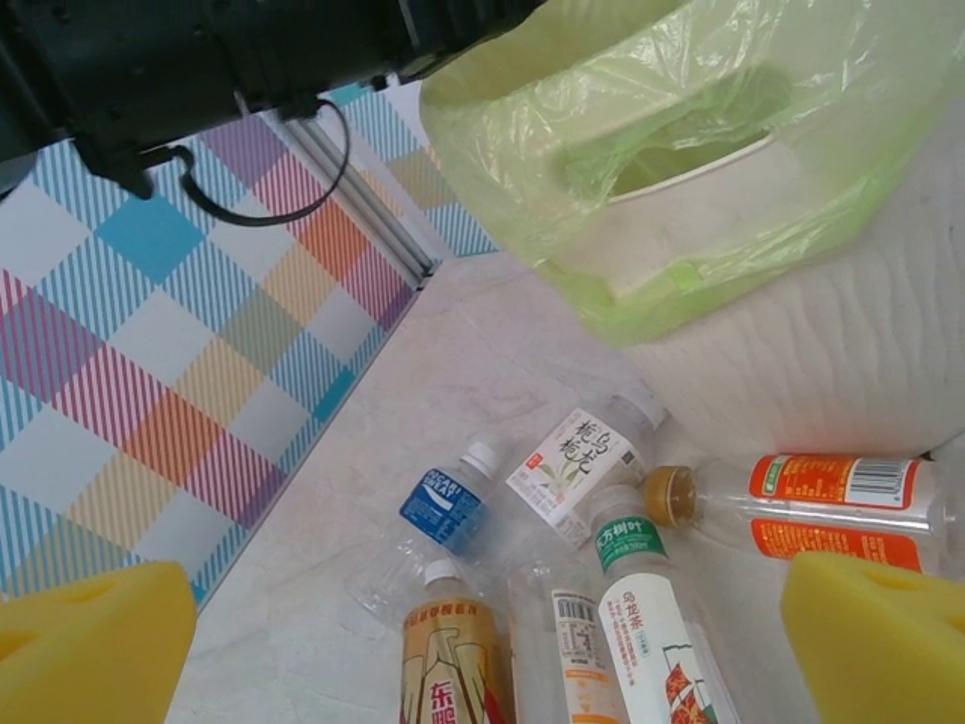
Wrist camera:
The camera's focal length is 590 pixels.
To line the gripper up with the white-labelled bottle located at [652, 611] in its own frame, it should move 0.090 m to the right and 0.180 m down.
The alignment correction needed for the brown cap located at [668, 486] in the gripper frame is 0.120 m to the right and 0.164 m down.
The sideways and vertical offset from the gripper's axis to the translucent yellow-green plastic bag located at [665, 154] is 0.066 m to the right and 0.046 m up.
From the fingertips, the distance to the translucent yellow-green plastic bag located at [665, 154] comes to 0.175 m.
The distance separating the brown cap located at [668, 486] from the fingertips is 0.312 m.
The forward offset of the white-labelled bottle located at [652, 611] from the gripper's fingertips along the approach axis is 0.152 m.
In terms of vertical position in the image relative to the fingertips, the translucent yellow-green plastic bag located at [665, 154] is further up.
